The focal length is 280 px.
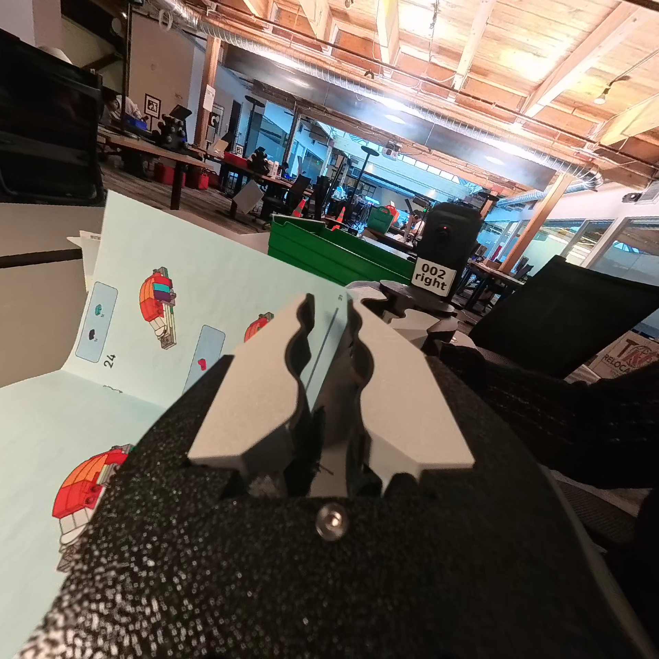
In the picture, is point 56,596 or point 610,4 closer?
point 56,596

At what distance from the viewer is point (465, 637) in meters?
0.038

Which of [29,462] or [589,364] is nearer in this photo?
[29,462]

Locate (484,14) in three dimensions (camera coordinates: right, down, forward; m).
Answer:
(1.701, -3.468, 3.041)

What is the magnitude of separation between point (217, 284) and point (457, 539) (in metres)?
0.171

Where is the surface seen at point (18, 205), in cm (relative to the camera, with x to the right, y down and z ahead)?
(-43.1, -17.2, 38.3)

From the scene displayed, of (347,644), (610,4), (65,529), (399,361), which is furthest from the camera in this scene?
(610,4)

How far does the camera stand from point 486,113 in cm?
489.9

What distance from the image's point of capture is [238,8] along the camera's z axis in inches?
193.35

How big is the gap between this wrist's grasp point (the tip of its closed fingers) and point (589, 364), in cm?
560.9

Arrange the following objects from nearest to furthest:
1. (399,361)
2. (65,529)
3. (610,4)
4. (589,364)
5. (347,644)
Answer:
(347,644)
(399,361)
(65,529)
(610,4)
(589,364)

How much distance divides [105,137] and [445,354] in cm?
273.7

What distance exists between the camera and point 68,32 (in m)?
4.415

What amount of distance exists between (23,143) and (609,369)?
6184mm

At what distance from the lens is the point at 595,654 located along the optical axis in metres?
0.037

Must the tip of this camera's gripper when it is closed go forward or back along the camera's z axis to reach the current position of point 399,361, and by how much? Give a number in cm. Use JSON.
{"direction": "back", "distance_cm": 6.0}

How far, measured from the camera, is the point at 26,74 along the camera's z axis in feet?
4.005

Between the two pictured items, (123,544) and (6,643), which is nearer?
(123,544)

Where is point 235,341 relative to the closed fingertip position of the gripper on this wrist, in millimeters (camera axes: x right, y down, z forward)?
(-61, 23, 28)

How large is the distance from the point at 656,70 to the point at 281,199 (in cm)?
506.1

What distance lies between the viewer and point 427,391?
0.082 meters

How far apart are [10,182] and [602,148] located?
6.974 m

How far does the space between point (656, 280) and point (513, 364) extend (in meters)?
5.332

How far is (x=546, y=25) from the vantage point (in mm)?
3255

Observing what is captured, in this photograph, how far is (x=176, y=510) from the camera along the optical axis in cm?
5.4

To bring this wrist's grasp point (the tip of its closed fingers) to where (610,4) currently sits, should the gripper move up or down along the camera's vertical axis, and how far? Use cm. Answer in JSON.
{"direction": "up", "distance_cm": 322.1}

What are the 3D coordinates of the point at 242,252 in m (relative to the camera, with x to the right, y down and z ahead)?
(-0.053, -0.047, 0.170)
